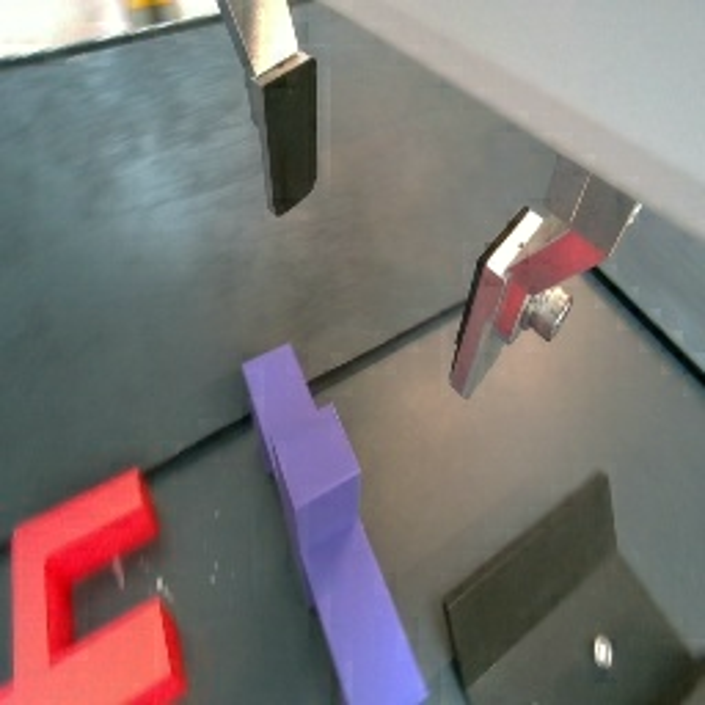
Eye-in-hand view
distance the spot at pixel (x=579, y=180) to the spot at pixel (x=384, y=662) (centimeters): 15.5
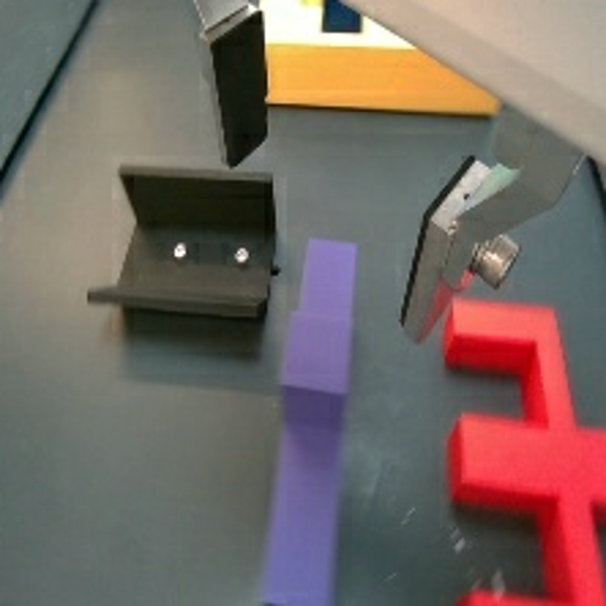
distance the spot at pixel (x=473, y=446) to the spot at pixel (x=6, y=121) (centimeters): 46.1
